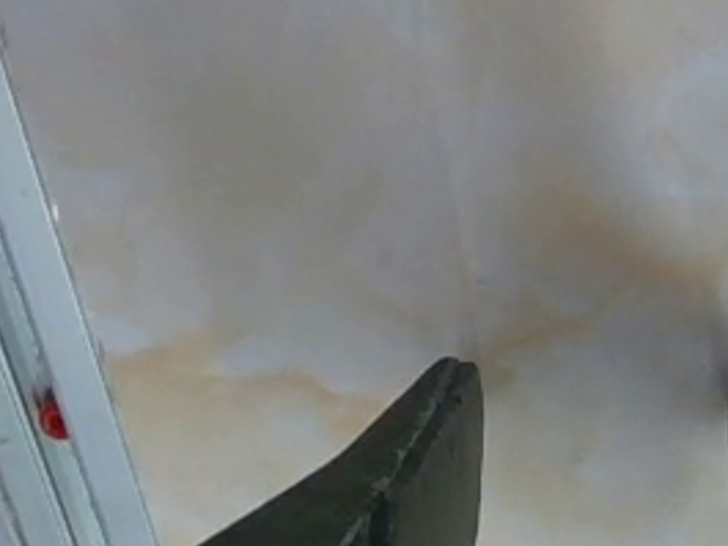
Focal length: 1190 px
point-to-point distance point x=146, y=541–point x=20, y=105 (cm) = 7
real distance point x=281, y=196 to point x=262, y=325 (cm) = 2
d(point x=45, y=289, point x=548, y=473) (cm) = 7
point x=262, y=325 depth value (cm) = 16
point x=146, y=541 depth (from camera) (cm) = 19
estimated depth of point x=548, y=473 (cm) = 16
lens-to-point x=45, y=289 distance (cm) = 17
distance camera to point x=281, y=196 (cm) = 15
